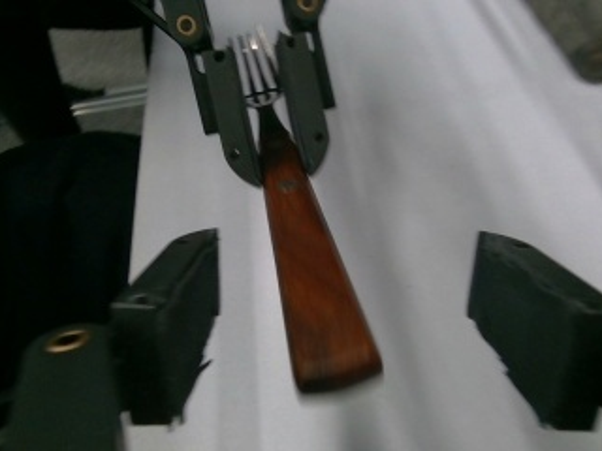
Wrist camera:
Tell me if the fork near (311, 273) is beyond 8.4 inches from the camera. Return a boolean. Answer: False
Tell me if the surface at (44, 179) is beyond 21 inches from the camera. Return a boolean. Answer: False
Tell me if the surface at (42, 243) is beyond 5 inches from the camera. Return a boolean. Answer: True
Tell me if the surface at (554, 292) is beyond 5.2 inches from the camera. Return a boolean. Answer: False
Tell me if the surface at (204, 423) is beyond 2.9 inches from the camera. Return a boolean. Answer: True
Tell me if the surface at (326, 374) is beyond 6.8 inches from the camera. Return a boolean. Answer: False
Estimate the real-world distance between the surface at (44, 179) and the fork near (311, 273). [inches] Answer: 10.8 inches.
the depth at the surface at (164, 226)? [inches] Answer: 8.4 inches.
